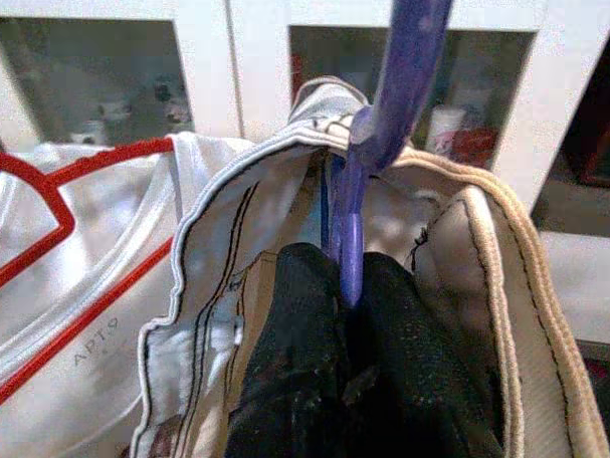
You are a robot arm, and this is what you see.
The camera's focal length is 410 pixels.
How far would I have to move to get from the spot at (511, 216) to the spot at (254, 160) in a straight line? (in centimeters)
~5.4 cm

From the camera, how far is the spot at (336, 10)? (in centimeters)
~38.3 cm

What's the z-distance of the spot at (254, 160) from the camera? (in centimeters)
~8.8 cm

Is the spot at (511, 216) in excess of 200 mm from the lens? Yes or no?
no

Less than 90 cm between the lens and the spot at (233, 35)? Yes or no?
yes

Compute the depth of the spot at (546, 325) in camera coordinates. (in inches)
~3.1 in

